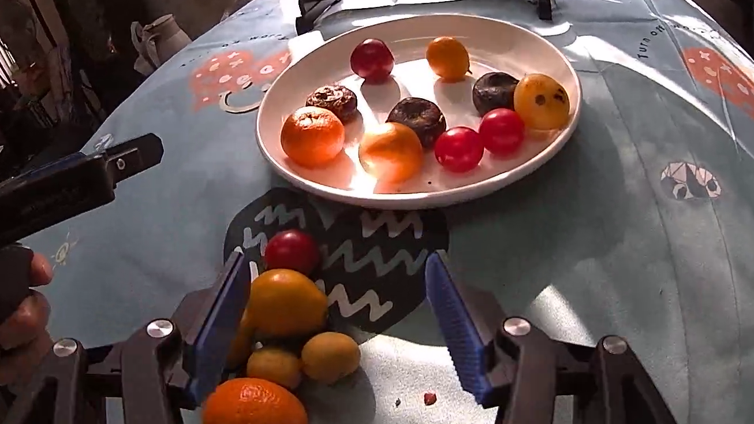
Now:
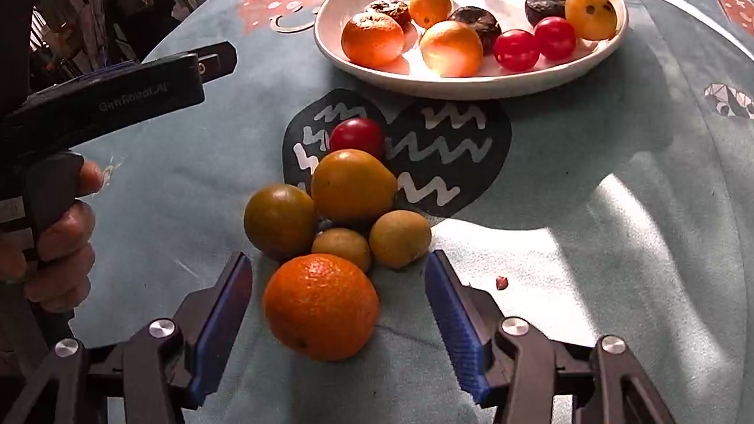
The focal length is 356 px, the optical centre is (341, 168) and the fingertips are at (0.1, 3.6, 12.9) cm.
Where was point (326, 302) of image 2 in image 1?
[259, 421]
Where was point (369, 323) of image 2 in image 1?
out of view
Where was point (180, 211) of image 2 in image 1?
[130, 305]
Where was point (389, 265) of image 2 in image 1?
[320, 381]
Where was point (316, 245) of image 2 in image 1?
[250, 365]
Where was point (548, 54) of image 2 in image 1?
[493, 150]
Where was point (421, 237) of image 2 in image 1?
[349, 359]
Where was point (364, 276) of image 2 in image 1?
[293, 397]
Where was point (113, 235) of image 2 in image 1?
[68, 324]
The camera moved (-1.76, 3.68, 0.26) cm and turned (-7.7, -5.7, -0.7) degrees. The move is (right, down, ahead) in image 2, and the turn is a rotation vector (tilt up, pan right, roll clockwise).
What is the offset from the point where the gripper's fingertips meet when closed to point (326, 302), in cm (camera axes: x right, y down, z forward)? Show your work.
Same point in image 1: (259, 421)
Lens distortion: too large to triangulate
Estimated depth ≈ 12.1 cm
Right of the camera ≈ -0.5 cm
Down from the camera ≈ 4.8 cm
Offset = (right, down, depth) − fingertips = (-0.5, 4.8, 12.1) − (0.1, 3.6, 12.9) = (-0.6, 1.2, -0.8) cm
Would the fingertips close on that exact spot? yes
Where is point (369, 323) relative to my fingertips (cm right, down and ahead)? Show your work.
Same point in image 1: out of view, so can't triangulate
Estimated depth ≈ 12.8 cm
Right of the camera ≈ 1.1 cm
Down from the camera ≈ 6.0 cm
Offset = (right, down, depth) − fingertips = (1.1, 6.0, 12.8) − (0.1, 3.6, 12.9) = (1.0, 2.4, -0.1) cm
Would the fingertips close on that exact spot? no
